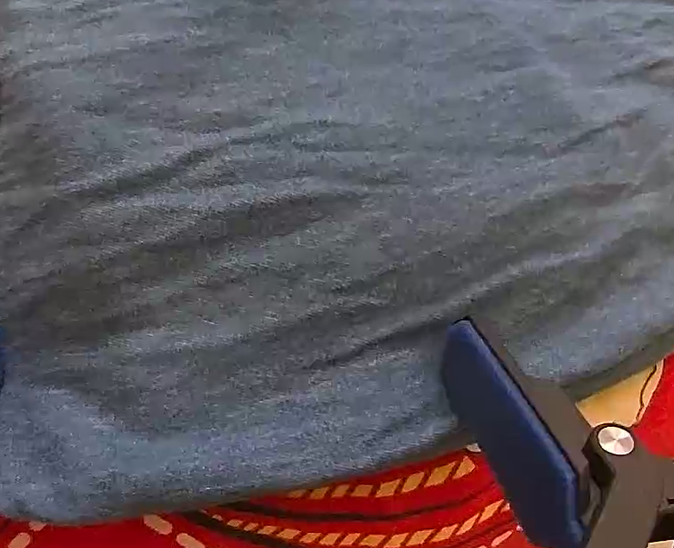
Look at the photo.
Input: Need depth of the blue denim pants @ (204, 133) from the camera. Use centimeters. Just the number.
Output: 12.0
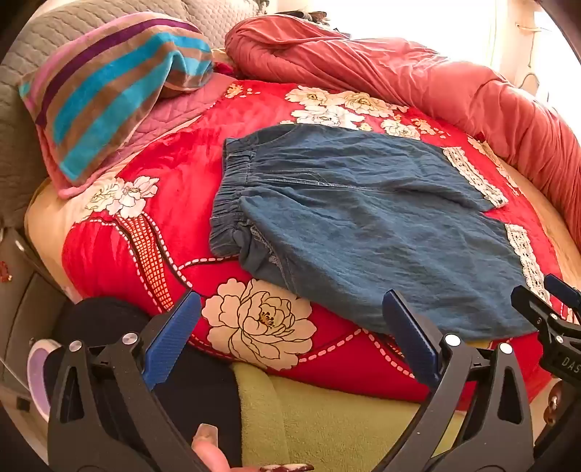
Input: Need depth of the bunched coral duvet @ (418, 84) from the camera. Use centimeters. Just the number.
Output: 49.2
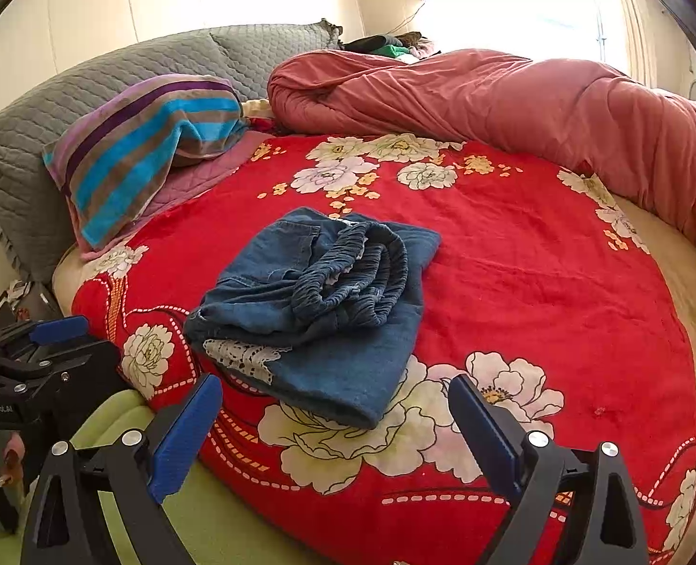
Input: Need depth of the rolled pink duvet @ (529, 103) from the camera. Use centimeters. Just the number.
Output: 46.0
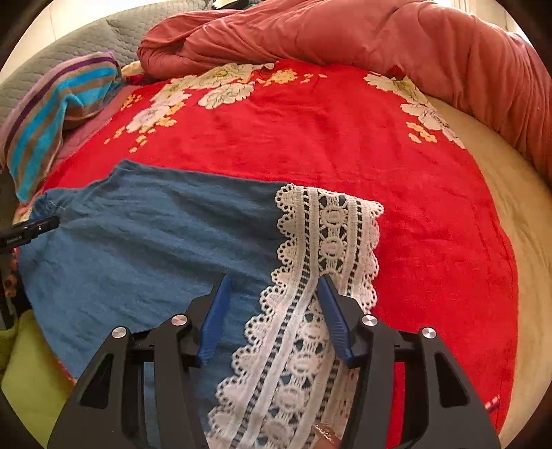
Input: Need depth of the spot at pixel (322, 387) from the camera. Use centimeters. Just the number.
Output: 7.5
